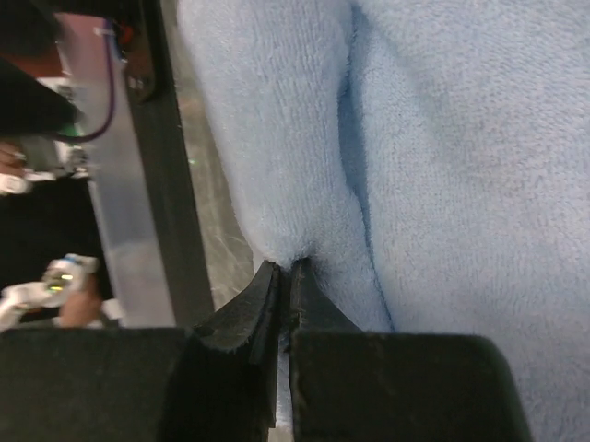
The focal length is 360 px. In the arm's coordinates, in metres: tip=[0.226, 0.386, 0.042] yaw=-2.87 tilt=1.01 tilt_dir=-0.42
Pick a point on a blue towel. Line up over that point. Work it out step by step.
Blue towel: at (402, 140)
Spot straight below the gripper: (333, 249)
Offset right in the picture ≈ 0.033 m
Offset up in the picture ≈ 0.051 m
Picture right, in the arm's axes = (cos(yaw), sin(yaw)) = (cos(-2.87), sin(-2.87)) = (-0.963, -0.268)
Picture up, in the arm's axes = (-sin(yaw), cos(yaw)) = (0.268, -0.963)
Move = offset right × picture right + offset up × picture up = 0.033 × (-0.963, -0.268) + 0.051 × (0.268, -0.963) = (-0.018, -0.058) m
Target = tip + move = (0.226, 0.386) + (-0.018, -0.058) = (0.208, 0.328) m
Length of the move = √((-0.018)² + (-0.058)²) = 0.061 m
Lined up to begin with (within 0.02 m)? 0.061 ≥ 0.02, so no
